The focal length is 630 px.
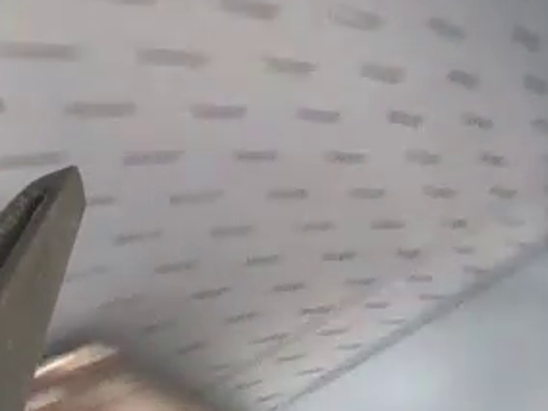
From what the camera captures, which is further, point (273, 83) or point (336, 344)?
point (336, 344)

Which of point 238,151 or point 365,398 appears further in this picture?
point 365,398

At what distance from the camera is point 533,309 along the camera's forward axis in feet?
1.03

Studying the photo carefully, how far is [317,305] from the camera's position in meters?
0.29

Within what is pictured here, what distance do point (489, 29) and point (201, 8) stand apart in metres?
0.10

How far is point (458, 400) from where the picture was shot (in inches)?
12.10

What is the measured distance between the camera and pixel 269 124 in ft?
0.69

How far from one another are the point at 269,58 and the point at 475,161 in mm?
111

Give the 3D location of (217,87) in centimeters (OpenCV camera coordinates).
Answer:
(-1.7, -3.5, 19.1)

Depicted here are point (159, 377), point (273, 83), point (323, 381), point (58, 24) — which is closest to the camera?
point (58, 24)

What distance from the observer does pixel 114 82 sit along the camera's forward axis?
0.584ft

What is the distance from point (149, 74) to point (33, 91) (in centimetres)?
3.1

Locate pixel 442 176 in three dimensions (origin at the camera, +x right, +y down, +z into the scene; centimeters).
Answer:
(6.9, -1.2, 25.9)

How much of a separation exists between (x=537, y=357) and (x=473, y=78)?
0.15 meters

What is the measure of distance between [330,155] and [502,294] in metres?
0.15

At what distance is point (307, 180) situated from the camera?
0.767 feet

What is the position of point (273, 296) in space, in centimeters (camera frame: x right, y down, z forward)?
(0.0, 3.9, 27.5)

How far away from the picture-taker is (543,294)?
0.32 m

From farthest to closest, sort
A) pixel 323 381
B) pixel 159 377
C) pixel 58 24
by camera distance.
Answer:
pixel 323 381
pixel 159 377
pixel 58 24

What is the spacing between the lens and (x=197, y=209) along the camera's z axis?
224 mm

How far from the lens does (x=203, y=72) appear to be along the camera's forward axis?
18.6 cm

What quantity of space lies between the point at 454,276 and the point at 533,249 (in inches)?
1.83

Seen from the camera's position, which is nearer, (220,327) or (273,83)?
(273,83)
